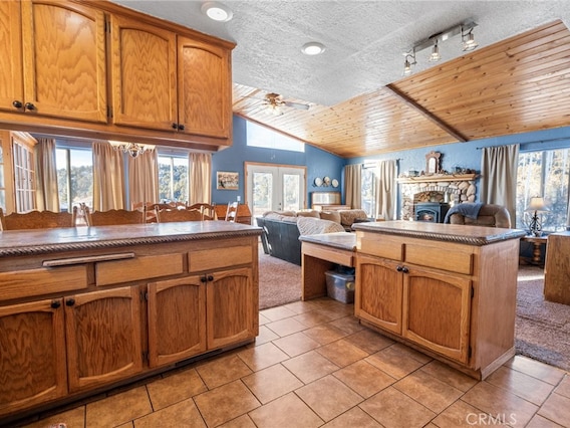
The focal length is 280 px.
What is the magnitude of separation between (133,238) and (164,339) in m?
0.68

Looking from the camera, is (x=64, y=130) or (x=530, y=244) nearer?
(x=64, y=130)

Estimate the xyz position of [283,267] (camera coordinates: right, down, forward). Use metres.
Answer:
(-0.01, 0.88, 4.66)

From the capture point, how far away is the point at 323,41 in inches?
82.7

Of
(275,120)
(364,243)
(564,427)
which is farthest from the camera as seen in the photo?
(275,120)

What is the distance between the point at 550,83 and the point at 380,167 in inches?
178

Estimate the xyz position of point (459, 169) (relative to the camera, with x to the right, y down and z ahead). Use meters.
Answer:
(4.13, -1.06, 6.54)

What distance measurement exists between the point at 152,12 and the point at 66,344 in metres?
2.06

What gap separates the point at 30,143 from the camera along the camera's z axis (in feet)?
17.6

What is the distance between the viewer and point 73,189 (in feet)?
21.3

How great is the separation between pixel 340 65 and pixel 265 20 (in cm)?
84

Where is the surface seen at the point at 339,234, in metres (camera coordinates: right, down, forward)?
(0.69, 0.26, 3.51)

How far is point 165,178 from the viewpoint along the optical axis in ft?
24.3

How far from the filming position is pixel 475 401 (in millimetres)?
1587

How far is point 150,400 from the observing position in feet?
5.52

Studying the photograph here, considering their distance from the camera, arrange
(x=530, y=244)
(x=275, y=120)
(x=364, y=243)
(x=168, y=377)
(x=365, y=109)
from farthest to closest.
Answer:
(x=275, y=120), (x=365, y=109), (x=530, y=244), (x=364, y=243), (x=168, y=377)

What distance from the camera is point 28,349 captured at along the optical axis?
1494 mm

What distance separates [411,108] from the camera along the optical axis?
557 centimetres

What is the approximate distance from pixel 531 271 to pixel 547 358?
3.23 meters

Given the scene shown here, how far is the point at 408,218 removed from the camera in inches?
299

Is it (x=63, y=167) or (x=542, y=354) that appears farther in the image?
(x=63, y=167)

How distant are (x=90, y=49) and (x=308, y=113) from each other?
5815 mm

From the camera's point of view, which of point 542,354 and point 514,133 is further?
point 514,133
